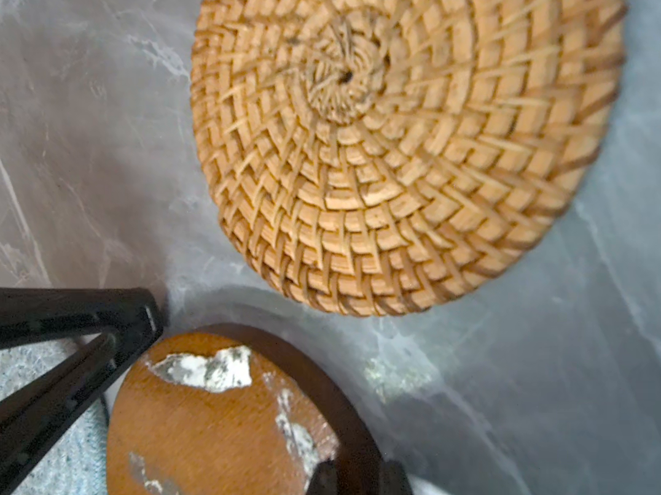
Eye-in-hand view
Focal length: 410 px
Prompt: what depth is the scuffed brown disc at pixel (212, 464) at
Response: 4.8 inches

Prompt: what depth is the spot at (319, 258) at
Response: 4.1 inches

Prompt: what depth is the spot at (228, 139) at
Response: 4.7 inches

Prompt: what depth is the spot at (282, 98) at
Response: 4.2 inches

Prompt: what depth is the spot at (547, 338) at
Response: 3.2 inches

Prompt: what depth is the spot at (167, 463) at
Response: 5.2 inches

